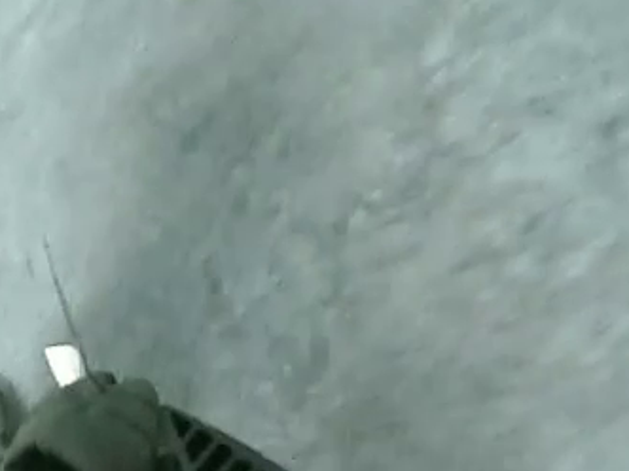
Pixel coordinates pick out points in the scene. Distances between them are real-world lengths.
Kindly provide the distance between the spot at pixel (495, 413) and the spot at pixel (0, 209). 19.2 centimeters
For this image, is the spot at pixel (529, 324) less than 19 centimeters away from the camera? No
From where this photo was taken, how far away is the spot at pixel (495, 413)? 27.8 centimeters
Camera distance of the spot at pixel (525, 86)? 29.6 centimeters
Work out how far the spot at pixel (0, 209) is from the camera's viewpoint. 31.6 centimeters
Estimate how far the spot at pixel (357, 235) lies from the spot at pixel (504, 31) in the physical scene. 8.3 centimeters
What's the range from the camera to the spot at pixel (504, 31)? 30.1 centimeters
